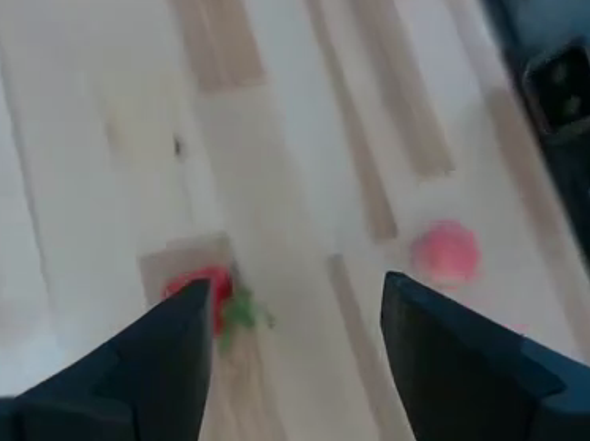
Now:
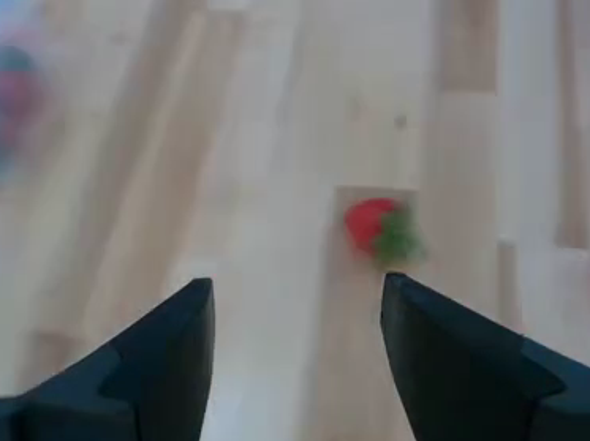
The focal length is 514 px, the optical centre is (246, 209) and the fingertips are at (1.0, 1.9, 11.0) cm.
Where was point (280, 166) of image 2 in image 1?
[59, 251]
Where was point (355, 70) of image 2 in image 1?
[97, 90]
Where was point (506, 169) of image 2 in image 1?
[304, 172]
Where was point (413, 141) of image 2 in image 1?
[201, 169]
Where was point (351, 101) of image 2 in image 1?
[110, 135]
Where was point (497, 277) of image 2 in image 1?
[336, 298]
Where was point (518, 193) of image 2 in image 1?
[323, 196]
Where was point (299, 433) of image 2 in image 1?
out of view
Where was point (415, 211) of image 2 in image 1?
[236, 257]
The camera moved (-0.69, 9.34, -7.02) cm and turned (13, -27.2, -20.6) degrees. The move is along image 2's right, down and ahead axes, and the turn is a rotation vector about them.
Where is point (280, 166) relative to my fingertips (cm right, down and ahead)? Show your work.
Match in image 1: (59, 251)
Lens distortion: small
Without the rotation = (59, 251) rotated by (-13, 27.2, 20.6) degrees = (281, 341)
Parallax in y = 341 − 166 = 175 px
Pixels from centre = 341 − 209 = 132 px
Depth = (focal length × move down − pixels from centre × move ahead) / parallax = (514 × 9.34 − 132 × (-7.02)) / 175 = (4800.76 − (-926.64)) / 175 = 5727.4 / 175 = 32.7 cm
Right of the camera = (x − centre x) × depth / focal length = (280 − 246) × 32.7 / 514 = 2.2 cm
Down from the camera = (y − centre y) × depth / focal length = (166 − 209) × 32.7 / 514 = -2.7 cm
Offset = (right, down, depth) − fingertips = (2.2, -2.7, 32.7) − (1.0, 1.9, 11.0) = (1.2, -4.6, 21.7) cm
Would closing now pinch that exact spot? no
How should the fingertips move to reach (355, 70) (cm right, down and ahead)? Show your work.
Match in image 1: (97, 90)
Lens distortion: small
Without the rotation = (97, 90) rotated by (-13, 27.2, 20.6) degrees = (372, 209)
Parallax in y = 209 − 70 = 139 px
Pixels from centre = 209 − 209 = 0 px
Depth = (focal length × move down − pixels from centre × move ahead) / parallax = (514 × 9.34 − 0 × (-7.02)) / 139 = (4800.76 − 0) / 139 = 4800.76 / 139 = 34.5 cm
Right of the camera = (x − centre x) × depth / focal length = (355 − 246) × 34.5 / 514 = 7.3 cm
Down from the camera = (y − centre y) × depth / focal length = (70 − 209) × 34.5 / 514 = -9.3 cm
Offset = (right, down, depth) − fingertips = (7.3, -9.3, 34.5) − (1.0, 1.9, 11.0) = (6.3, -11.2, 23.5) cm
Would closing now pinch that exact spot? no
